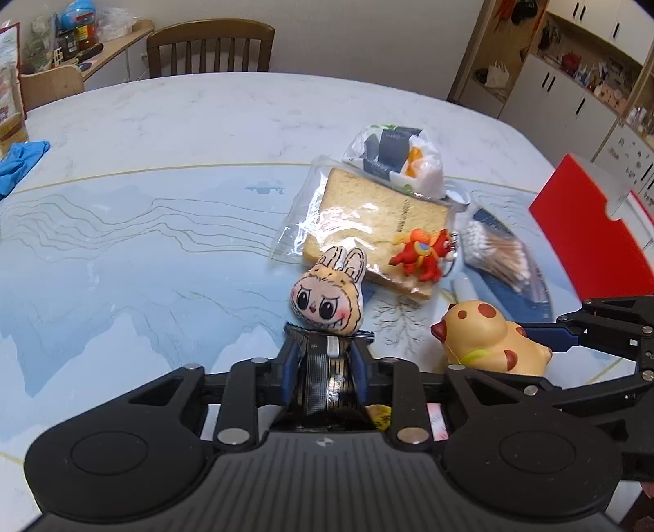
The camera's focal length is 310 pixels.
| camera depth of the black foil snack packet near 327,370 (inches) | 5.1 |
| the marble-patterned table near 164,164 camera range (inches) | 11.0 |
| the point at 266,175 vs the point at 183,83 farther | point at 183,83 |
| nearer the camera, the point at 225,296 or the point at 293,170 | point at 225,296 |
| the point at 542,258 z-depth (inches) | 11.8 |
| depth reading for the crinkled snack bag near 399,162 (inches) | 10.9 |
